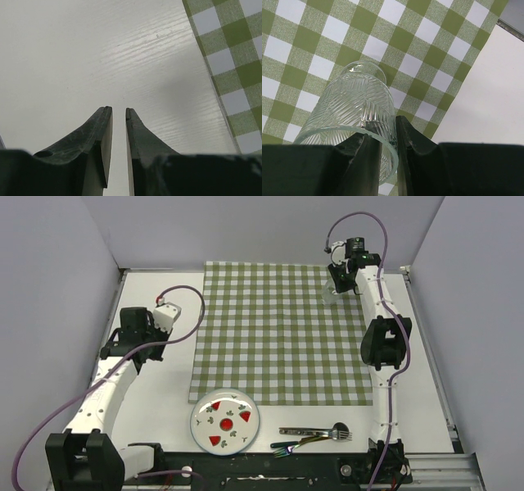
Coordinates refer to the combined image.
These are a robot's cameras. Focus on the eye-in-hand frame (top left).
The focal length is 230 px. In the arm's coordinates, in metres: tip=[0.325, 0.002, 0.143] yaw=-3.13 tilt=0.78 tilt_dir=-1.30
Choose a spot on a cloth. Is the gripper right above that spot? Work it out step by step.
Cloth: at (250, 32)
Spot straight below the gripper: (149, 84)
Gap right in the image ≈ 0.108 m
Gap up in the image ≈ 0.061 m
Image right, in the arm's axes = (cos(yaw), sin(yaw)) = (cos(-3.13), sin(-3.13)) = (-1.000, -0.012)
Image up, in the arm's axes = (-sin(yaw), cos(yaw)) = (0.012, -1.000)
Move = gap right × image right + gap up × image up = 0.108 × (-1.000, -0.012) + 0.061 × (0.012, -1.000) = (-0.107, -0.062) m
New position = tip + move = (0.325, 0.002) + (-0.107, -0.062) = (0.218, -0.060) m
Length of the move = √((-0.107)² + (-0.062)²) = 0.124 m
Lined up (within 0.02 m)? 0.124 ≥ 0.02, so no
